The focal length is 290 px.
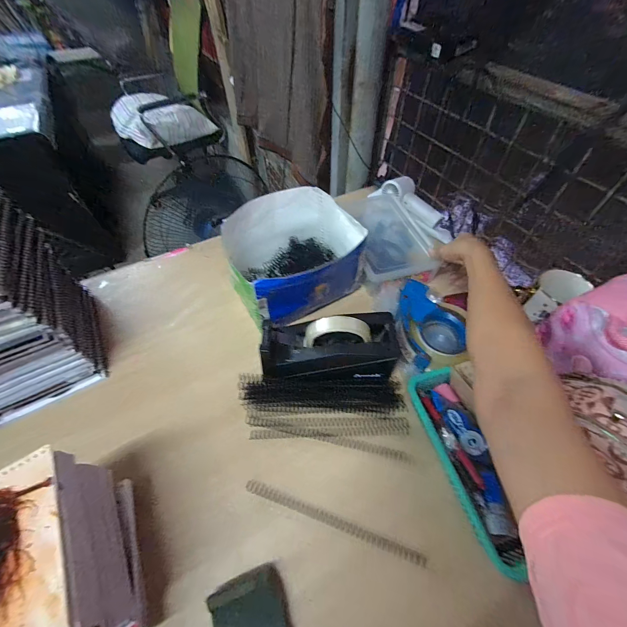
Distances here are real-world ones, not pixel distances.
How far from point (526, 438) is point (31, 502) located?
417mm

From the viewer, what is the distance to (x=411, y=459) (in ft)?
1.294

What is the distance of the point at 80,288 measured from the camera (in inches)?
21.51

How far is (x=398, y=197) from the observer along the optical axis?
2.274 ft

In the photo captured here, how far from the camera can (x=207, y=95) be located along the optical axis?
1.882 m

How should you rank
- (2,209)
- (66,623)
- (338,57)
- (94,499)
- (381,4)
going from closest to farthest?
(66,623) < (94,499) < (2,209) < (381,4) < (338,57)

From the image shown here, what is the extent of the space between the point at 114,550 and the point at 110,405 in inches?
9.22

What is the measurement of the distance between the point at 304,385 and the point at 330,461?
0.358 feet

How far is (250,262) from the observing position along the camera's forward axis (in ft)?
1.956

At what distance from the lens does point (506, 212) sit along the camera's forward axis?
534mm

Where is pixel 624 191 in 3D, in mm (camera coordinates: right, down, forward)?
(421, -166, 391)

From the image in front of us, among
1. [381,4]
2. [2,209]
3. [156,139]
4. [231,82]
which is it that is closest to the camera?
[2,209]

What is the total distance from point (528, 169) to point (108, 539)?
75.4 centimetres

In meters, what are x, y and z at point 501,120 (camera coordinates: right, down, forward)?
(0.319, -0.329, 0.491)

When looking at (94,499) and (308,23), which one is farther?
(308,23)

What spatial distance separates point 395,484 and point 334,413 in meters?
0.119

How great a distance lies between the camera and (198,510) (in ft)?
1.234

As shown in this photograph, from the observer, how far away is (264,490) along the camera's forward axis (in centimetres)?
37.6

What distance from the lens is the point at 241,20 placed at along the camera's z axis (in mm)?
1085

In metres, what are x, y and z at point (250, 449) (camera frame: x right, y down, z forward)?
(-0.090, 0.193, 0.410)

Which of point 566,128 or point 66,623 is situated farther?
point 566,128

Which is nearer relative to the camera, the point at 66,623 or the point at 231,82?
the point at 66,623

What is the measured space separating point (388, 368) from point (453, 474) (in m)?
0.152
